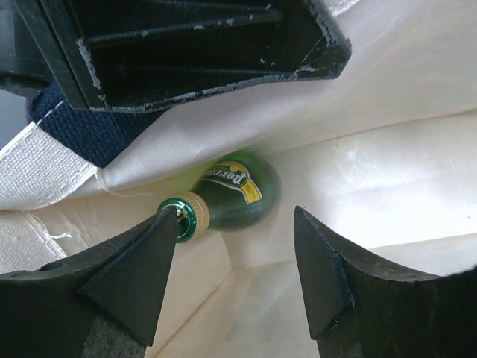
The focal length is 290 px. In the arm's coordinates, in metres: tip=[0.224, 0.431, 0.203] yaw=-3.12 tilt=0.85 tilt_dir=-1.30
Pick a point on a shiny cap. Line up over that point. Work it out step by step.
Shiny cap: at (191, 206)
Spot straight below the gripper: (271, 191)
Error right in the picture ~ -0.025 m
Error up in the picture ~ 0.002 m
Picture right, in the arm's axes = (cos(yaw), sin(yaw)) = (cos(-3.12), sin(-3.12)) = (-1.000, -0.022)
Picture up, in the arm's axes = (-sin(yaw), cos(yaw)) = (0.022, -1.000)
Move = error right * picture right + error up * picture up = -0.025 * (-1.000, -0.022) + 0.002 * (0.022, -1.000) = (0.025, -0.001) m
Goal = tip + move = (0.224, 0.431) + (0.025, -0.001) = (0.249, 0.430) m
Length of the move = sqrt(0.025**2 + (-0.001)**2) = 0.025 m
Lined up before the move (within 0.02 m)? 0.025 >= 0.02, so no
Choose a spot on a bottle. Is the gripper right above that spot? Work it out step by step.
Bottle: at (235, 193)
Spot straight below the gripper: (271, 191)
Error right in the picture ~ -0.017 m
Error up in the picture ~ 0.003 m
Picture right, in the arm's axes = (cos(yaw), sin(yaw)) = (cos(-3.12), sin(-3.12)) = (-1.000, -0.022)
Picture up, in the arm's axes = (-sin(yaw), cos(yaw)) = (0.022, -1.000)
Move = error right * picture right + error up * picture up = -0.017 * (-1.000, -0.022) + 0.003 * (0.022, -1.000) = (0.017, -0.003) m
Goal = tip + move = (0.224, 0.431) + (0.017, -0.003) = (0.241, 0.428) m
Length of the move = sqrt(0.017**2 + (-0.003)**2) = 0.017 m
Lined up (within 0.02 m)? 0.017 < 0.02, so yes
